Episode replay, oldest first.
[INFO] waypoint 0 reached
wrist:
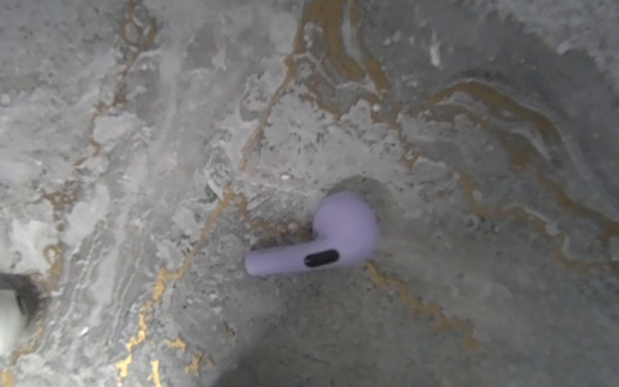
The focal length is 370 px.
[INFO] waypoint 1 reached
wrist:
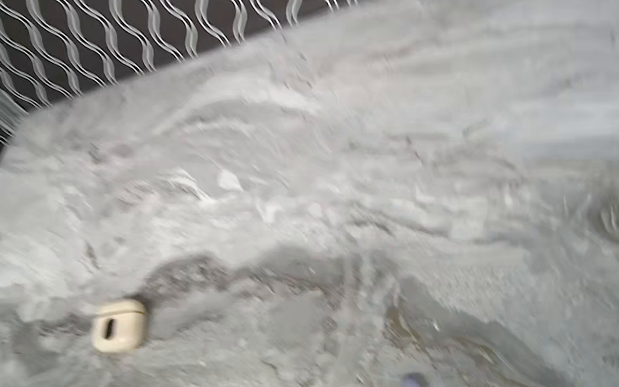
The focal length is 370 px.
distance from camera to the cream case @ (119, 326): 30.8 centimeters.
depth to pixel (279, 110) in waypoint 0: 9.7 centimeters.
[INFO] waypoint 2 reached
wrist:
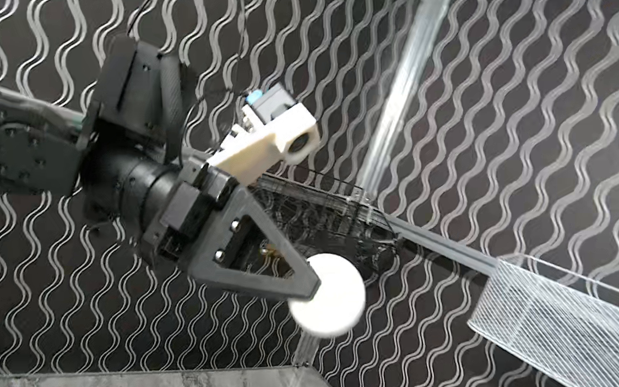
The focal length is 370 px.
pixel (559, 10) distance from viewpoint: 75.3 centimeters.
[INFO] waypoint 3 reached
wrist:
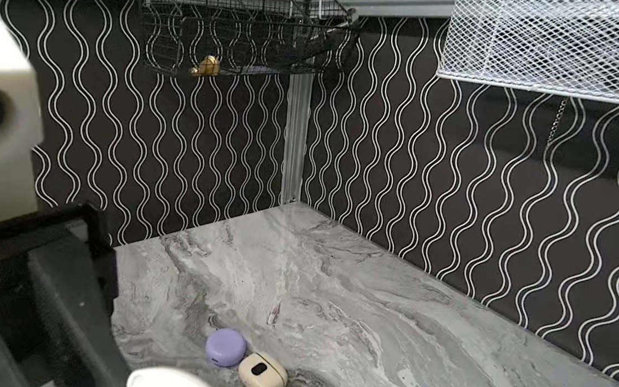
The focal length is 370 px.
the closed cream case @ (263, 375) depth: 38.9 centimeters.
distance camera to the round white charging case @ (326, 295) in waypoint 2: 22.9 centimeters.
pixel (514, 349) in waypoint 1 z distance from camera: 24.9 centimeters.
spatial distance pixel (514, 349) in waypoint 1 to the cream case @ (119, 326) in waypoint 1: 31.0 centimeters.
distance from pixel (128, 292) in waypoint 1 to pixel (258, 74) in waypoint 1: 29.2 centimeters.
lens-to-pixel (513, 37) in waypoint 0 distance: 10.4 centimeters.
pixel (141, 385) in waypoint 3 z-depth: 9.7 centimeters.
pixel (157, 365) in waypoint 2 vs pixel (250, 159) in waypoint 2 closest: Pixel (250, 159) in waypoint 2.
